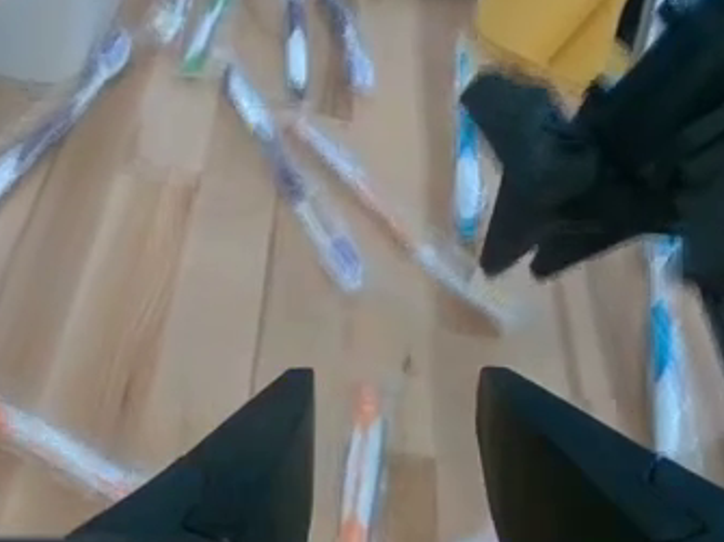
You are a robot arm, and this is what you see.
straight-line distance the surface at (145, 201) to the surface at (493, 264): 7.3 in
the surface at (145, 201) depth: 14.7 in
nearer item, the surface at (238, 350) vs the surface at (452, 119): the surface at (238, 350)
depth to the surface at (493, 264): 13.8 in
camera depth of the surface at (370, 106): 18.7 in
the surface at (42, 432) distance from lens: 10.8 in
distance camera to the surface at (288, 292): 14.3 in
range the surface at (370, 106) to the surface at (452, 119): 2.4 in
